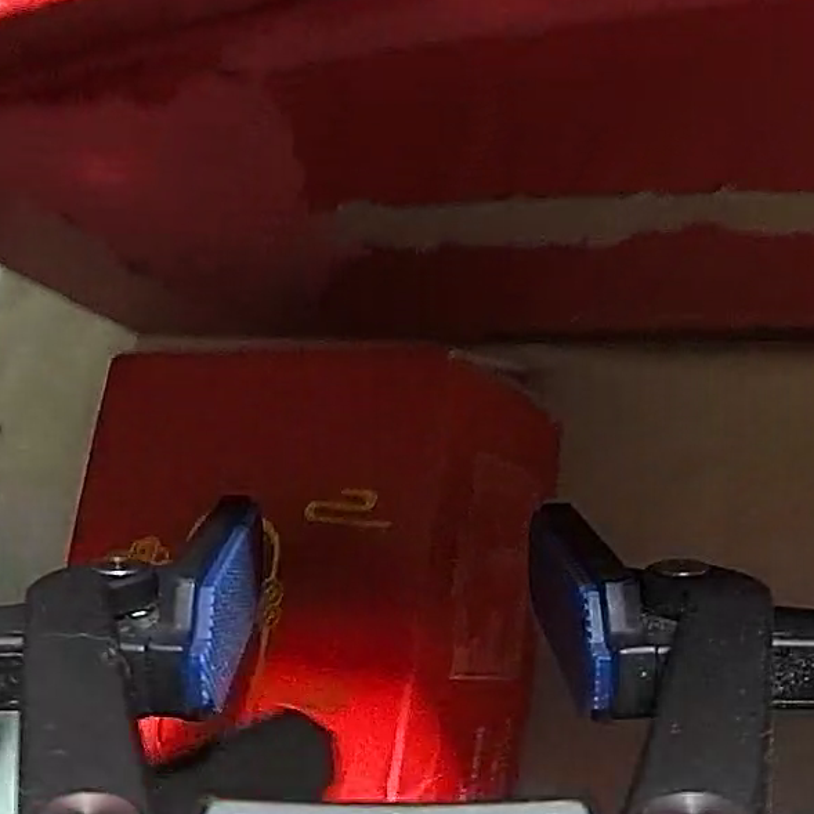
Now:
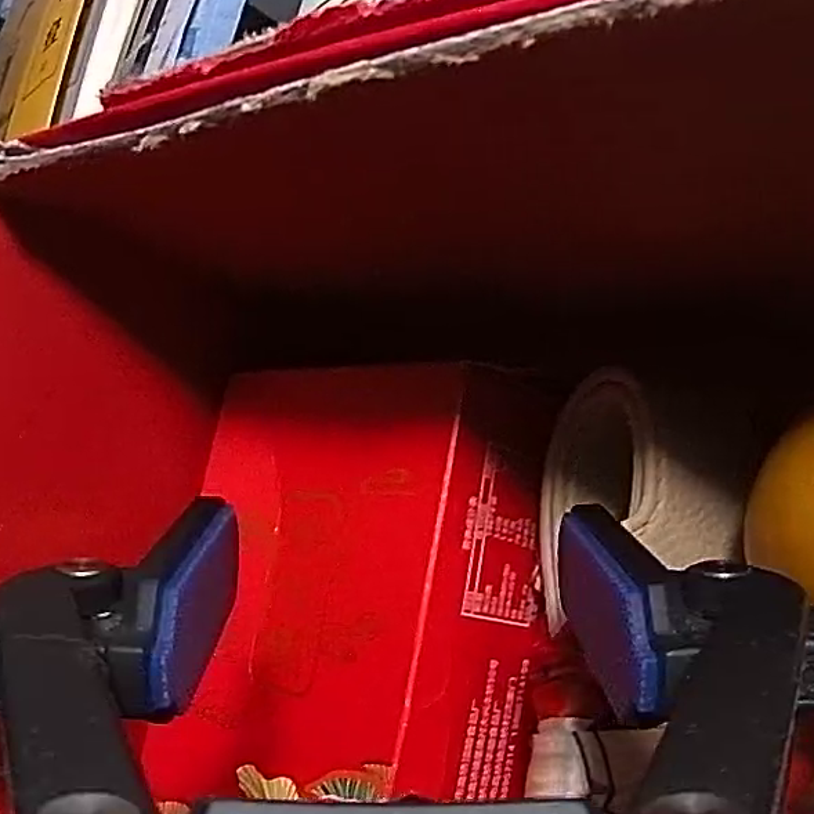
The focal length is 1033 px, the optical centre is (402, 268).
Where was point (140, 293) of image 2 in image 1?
out of view
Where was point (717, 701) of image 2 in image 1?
on the gripper
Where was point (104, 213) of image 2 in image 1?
out of view
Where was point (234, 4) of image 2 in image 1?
out of view
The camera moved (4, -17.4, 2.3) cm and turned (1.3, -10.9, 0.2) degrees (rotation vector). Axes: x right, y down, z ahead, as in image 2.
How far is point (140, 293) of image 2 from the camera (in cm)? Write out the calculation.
Match in image 1: out of view, so can't triangulate
Estimated depth ≈ 24.3 cm
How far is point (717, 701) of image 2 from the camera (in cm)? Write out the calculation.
Match in image 1: it moves with the camera, so can't triangulate
Estimated depth ≈ 7.1 cm
